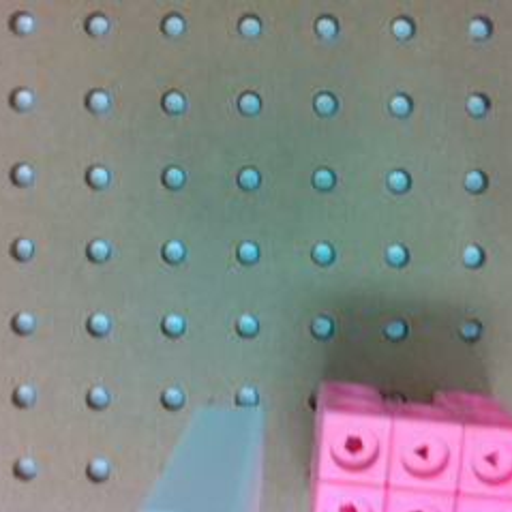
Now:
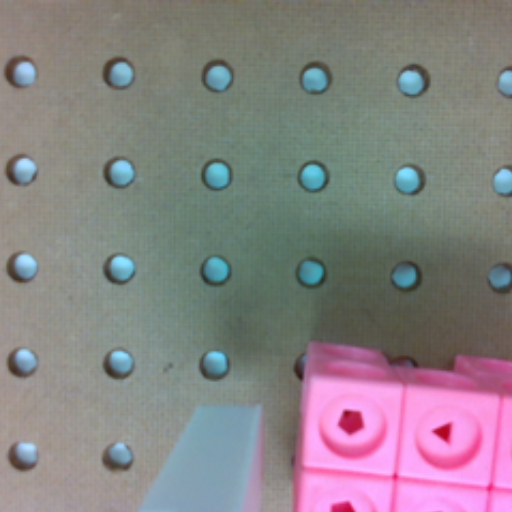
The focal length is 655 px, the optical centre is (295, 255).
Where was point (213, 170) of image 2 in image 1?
[244, 248]
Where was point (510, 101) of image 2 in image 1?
[474, 197]
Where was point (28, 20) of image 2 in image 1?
[105, 137]
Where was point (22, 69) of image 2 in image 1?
[99, 173]
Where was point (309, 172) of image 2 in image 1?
[320, 250]
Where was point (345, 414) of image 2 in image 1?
[349, 438]
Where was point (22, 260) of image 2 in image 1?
[97, 319]
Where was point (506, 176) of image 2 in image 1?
[472, 252]
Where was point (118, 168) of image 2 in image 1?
[173, 247]
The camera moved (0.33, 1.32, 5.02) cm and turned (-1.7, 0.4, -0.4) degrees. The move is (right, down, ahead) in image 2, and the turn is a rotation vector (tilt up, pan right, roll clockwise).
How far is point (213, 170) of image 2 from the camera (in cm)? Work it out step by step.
Match in image 1: (244, 248)
Lens distortion: small
Without the rotation = (244, 248) rotated by (1.7, -0.4, 0.4) degrees = (239, 228)
Disparity in y = 228 - 170 = 58 px
Pixels from centre = 228 - 255 = -27 px
Depth = (focal length * move down - pixels from centre * move ahead) / disparity = (655 * 1.32 - (-27) * 5.02) / 58 = (864.6 - (-135.54)) / 58 = 1000.14 / 58 = 17.2 cm
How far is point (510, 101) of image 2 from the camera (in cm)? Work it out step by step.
Match in image 1: (474, 197)
Lens distortion: small
Without the rotation = (474, 197) rotated by (1.7, -0.4, 0.4) degrees = (470, 179)
Disparity in y = 179 - 101 = 78 px
Pixels from centre = 179 - 255 = -76 px
Depth = (focal length * move down - pixels from centre * move ahead) / disparity = (655 * 1.32 - (-76) * 5.02) / 78 = (864.6 - (-381.52)) / 78 = 1246.12 / 78 = 16.0 cm
